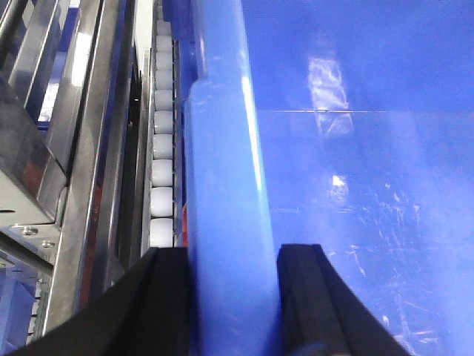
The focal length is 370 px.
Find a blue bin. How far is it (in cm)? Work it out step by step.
Pixel: (222, 147)
Endpoints: (187, 182), (263, 173)
Size in pixels = √((263 - 187)² + (182 - 173)²) = 77 px
Real size ≈ 2.1 cm
Distance = focal length × real size / size in pixels = 370 × 2.1 / 77 = 10.1 cm
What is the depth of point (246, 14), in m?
0.23
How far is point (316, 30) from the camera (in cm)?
24.5
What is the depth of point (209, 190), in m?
0.10
